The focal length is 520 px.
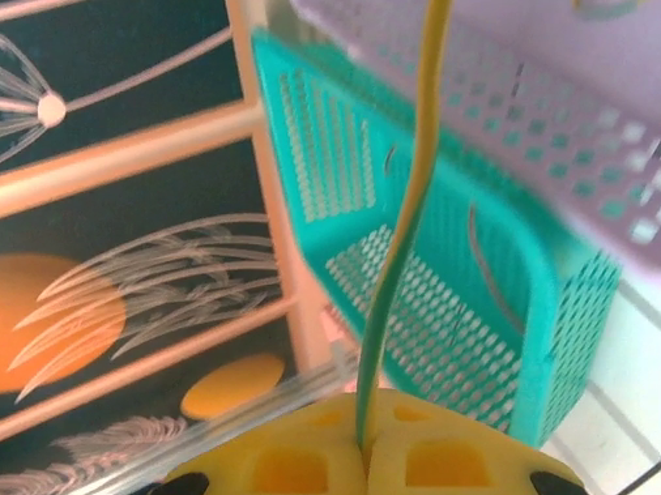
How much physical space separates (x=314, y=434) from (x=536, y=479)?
0.03 m

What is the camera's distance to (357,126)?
1.662 ft

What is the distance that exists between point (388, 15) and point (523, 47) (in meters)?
0.10

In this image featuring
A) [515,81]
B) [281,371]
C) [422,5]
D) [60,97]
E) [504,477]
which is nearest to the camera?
[504,477]

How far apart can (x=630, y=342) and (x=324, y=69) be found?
0.26 m

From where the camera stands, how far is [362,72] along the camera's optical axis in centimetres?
31.5

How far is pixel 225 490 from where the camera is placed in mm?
62

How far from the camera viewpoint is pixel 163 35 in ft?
1.43

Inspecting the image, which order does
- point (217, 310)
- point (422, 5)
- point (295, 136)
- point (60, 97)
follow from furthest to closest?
1. point (217, 310)
2. point (295, 136)
3. point (60, 97)
4. point (422, 5)

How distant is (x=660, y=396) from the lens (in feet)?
1.00

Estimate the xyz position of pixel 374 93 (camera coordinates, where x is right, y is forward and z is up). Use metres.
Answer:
(0.025, 0.292, 0.088)

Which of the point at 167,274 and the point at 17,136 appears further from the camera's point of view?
the point at 167,274

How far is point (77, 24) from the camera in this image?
40.1 cm

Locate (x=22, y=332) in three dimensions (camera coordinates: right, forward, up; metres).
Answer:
(-0.347, 0.599, -0.095)

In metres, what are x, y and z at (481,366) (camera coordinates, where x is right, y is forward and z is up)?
(0.124, 0.423, -0.098)

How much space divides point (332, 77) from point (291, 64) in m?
0.06

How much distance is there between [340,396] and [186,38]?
43.3 centimetres

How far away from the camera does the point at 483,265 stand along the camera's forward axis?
42.7 cm

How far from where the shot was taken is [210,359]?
81.1 centimetres

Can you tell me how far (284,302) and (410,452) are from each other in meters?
0.73

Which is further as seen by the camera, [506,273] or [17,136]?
[17,136]

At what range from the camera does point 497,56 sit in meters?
0.29

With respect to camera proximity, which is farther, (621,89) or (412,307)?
(412,307)
